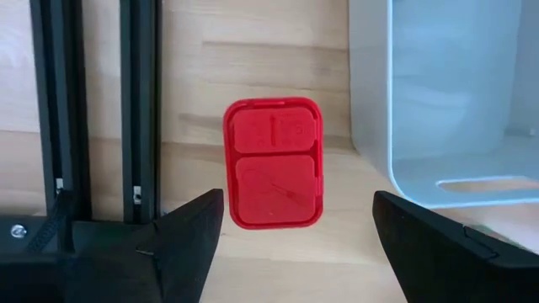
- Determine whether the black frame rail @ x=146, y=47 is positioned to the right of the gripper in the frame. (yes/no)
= no
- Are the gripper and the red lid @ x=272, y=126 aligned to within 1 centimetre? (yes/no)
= no
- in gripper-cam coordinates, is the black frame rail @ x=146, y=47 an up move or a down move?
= up
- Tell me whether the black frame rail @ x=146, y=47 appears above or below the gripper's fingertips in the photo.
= above
